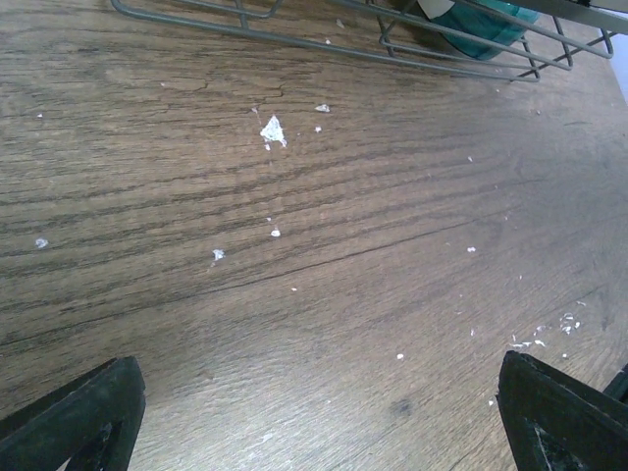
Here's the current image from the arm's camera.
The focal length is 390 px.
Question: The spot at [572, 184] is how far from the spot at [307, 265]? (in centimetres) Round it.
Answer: approx 35 centimetres

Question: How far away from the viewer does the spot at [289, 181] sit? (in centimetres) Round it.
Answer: Estimated at 21 centimetres.

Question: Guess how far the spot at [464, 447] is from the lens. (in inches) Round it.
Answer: Estimated at 9 inches.

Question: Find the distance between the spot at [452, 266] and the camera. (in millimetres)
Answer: The depth is 267 millimetres.

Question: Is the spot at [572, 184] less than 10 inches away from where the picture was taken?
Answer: no

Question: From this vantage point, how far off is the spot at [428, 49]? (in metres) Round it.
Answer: 0.32 metres.

